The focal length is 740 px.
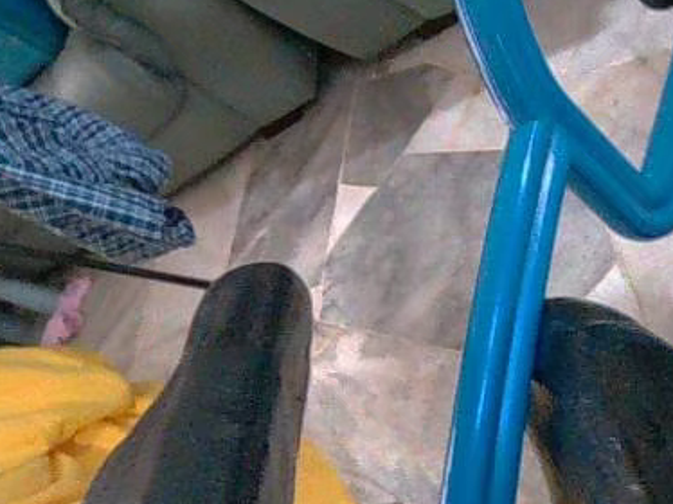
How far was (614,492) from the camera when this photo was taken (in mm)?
65

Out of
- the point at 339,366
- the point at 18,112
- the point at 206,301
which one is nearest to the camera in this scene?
the point at 206,301

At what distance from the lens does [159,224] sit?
87.4 centimetres

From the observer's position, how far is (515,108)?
0.10 meters

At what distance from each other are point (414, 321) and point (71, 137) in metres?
0.53

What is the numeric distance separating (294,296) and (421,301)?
3.203 ft

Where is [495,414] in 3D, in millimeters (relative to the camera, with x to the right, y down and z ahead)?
(18, 19, 81)

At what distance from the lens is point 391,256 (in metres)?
1.14

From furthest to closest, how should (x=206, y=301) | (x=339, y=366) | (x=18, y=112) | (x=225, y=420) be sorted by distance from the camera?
(x=339, y=366), (x=18, y=112), (x=206, y=301), (x=225, y=420)

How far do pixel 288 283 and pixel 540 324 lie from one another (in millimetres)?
34

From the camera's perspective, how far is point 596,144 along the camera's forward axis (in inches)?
4.09

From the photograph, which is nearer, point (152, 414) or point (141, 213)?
point (152, 414)

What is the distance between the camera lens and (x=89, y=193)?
2.760 ft

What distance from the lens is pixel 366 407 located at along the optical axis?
1070 mm

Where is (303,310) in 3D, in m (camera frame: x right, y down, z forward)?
(-0.005, 0.008, 0.101)

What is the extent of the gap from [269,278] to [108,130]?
32.32 inches

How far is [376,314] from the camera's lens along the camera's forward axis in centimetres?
112.0

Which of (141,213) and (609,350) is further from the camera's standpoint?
(141,213)

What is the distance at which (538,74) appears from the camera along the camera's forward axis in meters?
0.10

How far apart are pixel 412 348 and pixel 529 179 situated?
967mm

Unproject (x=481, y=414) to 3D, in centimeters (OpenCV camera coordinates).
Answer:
(1.6, 1.9, 8.1)

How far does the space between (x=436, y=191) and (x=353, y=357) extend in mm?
289

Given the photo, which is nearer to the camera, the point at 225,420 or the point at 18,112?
the point at 225,420
